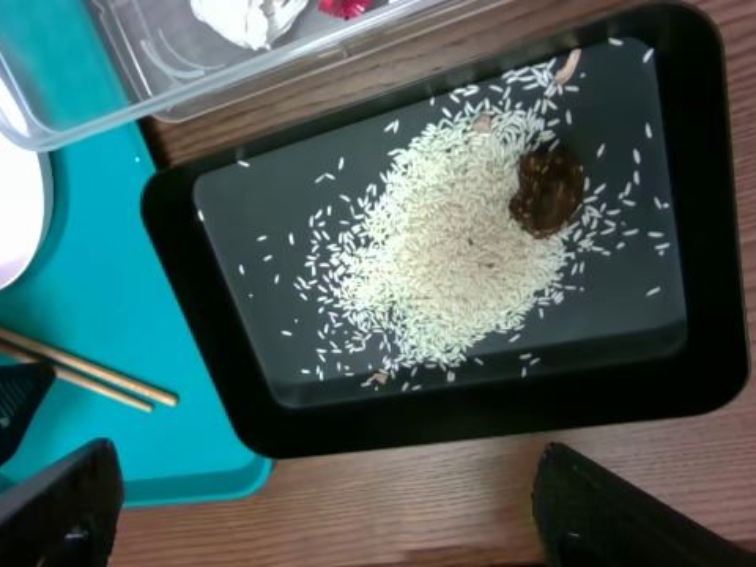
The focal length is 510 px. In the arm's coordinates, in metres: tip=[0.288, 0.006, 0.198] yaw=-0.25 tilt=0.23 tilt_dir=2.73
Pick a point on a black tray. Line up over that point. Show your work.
Black tray: pixel (624, 370)
Where the gripper would land: (412, 207)
Gap right in the image: about 0.124 m
Gap up in the image: about -0.084 m
Image right, in the arm's axes = (cos(yaw), sin(yaw)) = (cos(-0.25), sin(-0.25)) = (0.969, -0.247)
Image up, in the arm's axes = (-sin(yaw), cos(yaw)) = (0.247, 0.969)
Move = gap right * image right + gap up * image up = 0.124 * (0.969, -0.247) + (-0.084) * (0.247, 0.969) = (0.099, -0.112) m
Target = tip + move = (0.288, 0.006) + (0.099, -0.112) = (0.387, -0.106) m
Length of the move = sqrt(0.099^2 + (-0.112)^2) = 0.149 m
Lined up already (within 0.02 m)? 0.149 >= 0.02, so no
